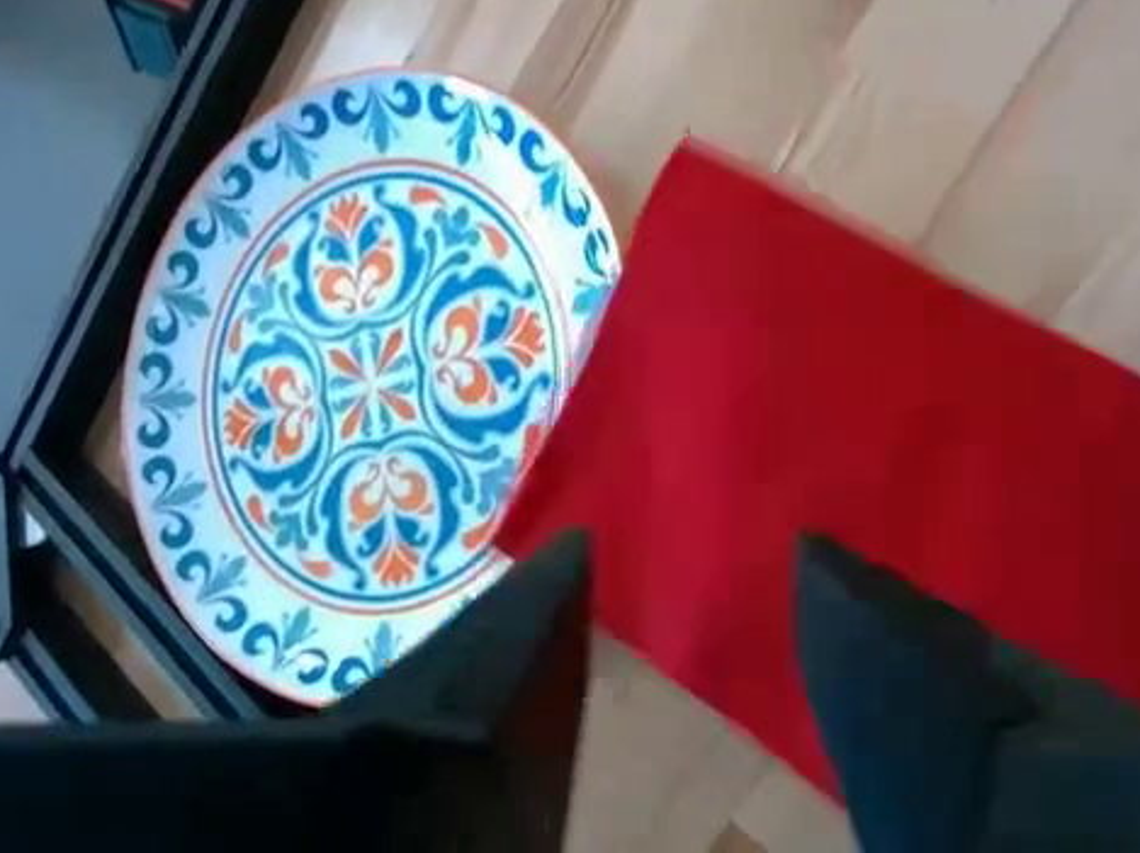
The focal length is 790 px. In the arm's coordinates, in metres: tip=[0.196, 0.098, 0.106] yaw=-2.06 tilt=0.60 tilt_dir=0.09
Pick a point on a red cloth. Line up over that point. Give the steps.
Red cloth: pixel (815, 392)
Going straight down, the gripper lands at: (804, 548)
Error right in the picture ≈ 0.007 m
Error up in the picture ≈ 0.039 m
Picture right, in the arm's axes = (cos(yaw), sin(yaw)) = (cos(-2.06), sin(-2.06)) = (-0.470, -0.883)
Picture up, in the arm's axes = (-sin(yaw), cos(yaw)) = (0.883, -0.470)
Move = error right · picture right + error up · picture up = 0.007 · (-0.470, -0.883) + 0.039 · (0.883, -0.470) = (0.031, -0.025) m
Goal = tip + move = (0.196, 0.098) + (0.031, -0.025) = (0.227, 0.073) m
Distance to move = √(0.031² + (-0.025)²) = 0.040 m
Lined up before the move (within 0.02 m)? 0.040 ≥ 0.02, so no
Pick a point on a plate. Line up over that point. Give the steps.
Plate: pixel (382, 278)
Going straight down, the gripper lands at: (804, 548)
Error right in the picture ≈ -0.140 m
Error up in the picture ≈ 0.092 m
Picture right, in the arm's axes = (cos(yaw), sin(yaw)) = (cos(-2.06), sin(-2.06)) = (-0.470, -0.883)
Picture up, in the arm's axes = (-sin(yaw), cos(yaw)) = (0.883, -0.470)
Move = error right · picture right + error up · picture up = -0.140 · (-0.470, -0.883) + 0.092 · (0.883, -0.470) = (0.147, 0.080) m
Goal = tip + move = (0.196, 0.098) + (0.147, 0.080) = (0.343, 0.178) m
Distance to move = √(0.147² + 0.080²) = 0.167 m
Lined up before the move (within 0.02 m)? 0.167 ≥ 0.02, so no
